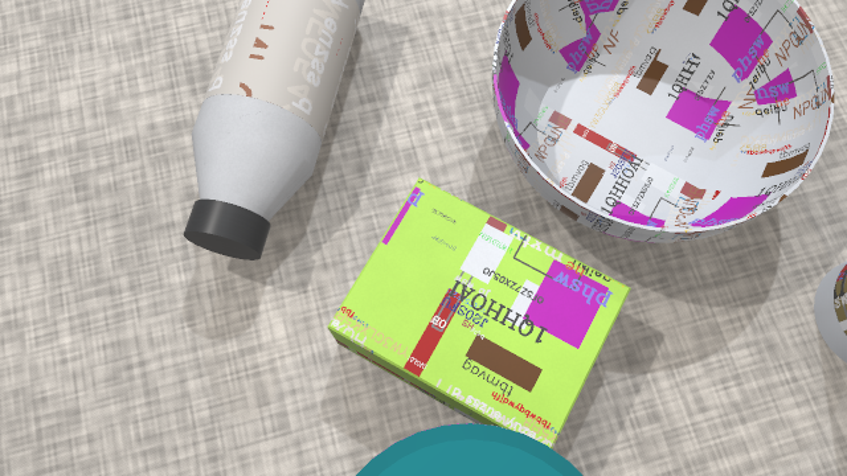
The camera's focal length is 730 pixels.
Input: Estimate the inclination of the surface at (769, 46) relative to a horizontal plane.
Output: 71 degrees
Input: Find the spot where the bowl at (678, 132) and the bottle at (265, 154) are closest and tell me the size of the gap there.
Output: 0.063 m
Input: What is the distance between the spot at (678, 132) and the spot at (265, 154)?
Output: 0.177 m
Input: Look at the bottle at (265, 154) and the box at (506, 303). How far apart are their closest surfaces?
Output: 0.039 m
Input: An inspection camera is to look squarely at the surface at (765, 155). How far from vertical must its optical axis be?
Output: 59 degrees
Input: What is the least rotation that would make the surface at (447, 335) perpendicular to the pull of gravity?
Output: 0 degrees
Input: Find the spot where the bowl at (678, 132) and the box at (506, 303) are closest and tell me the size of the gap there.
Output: 0.014 m
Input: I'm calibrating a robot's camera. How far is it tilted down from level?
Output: 72 degrees
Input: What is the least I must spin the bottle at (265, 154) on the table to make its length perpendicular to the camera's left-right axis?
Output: 13 degrees
